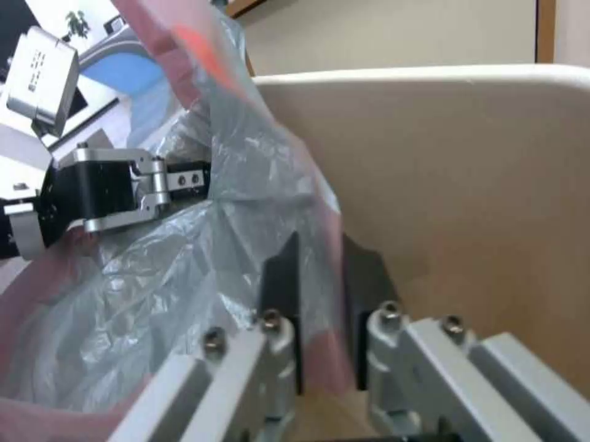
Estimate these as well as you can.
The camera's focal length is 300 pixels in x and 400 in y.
The camera is separated from the spot at (436, 56) by 360 mm.
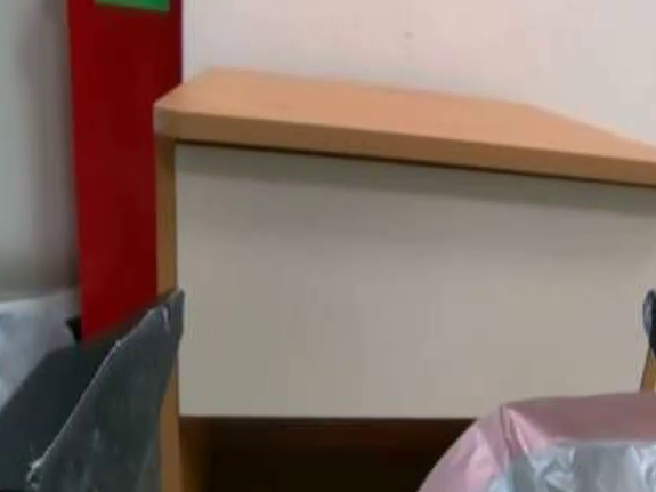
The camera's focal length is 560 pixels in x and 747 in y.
The camera is separated from the table seen at (418, 128) by 386 mm.
